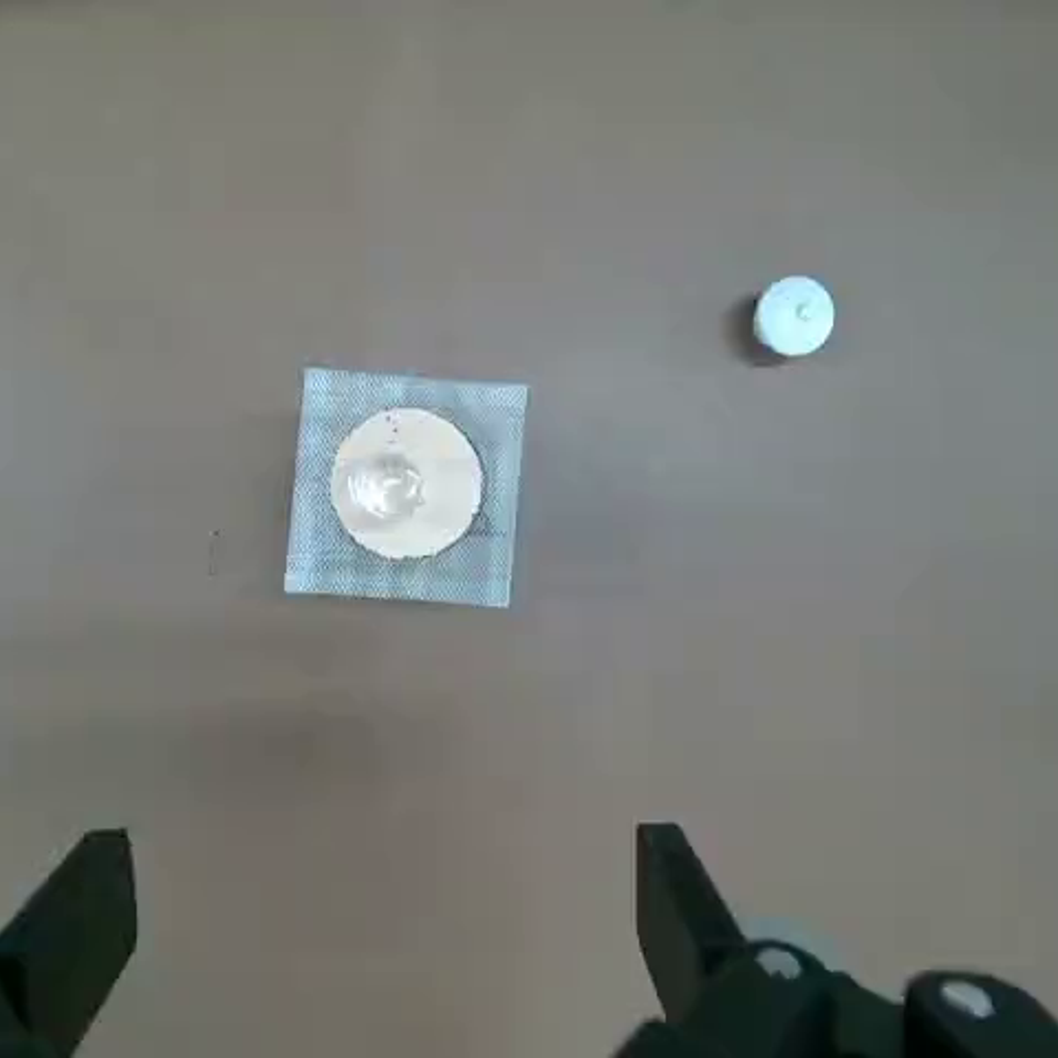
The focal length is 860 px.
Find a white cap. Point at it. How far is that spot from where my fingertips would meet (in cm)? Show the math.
Where the fingertips would meet: at (392, 831), depth ≈ 15.6 cm
White cap: at (796, 307), depth ≈ 56.0 cm
Ahead = object depth − fingertip depth = 56.0 − 15.6 = 40.4 cm
Right of the fingertips ≈ 24.4 cm
Down from the fingertips ≈ -20.3 cm
Total distance = √(ahead² + right² + down²) = √(40.4² + 24.4² + (-20.3)²) = 51.4 cm
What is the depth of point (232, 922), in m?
0.611
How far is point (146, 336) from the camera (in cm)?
60.2
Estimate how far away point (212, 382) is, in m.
0.602
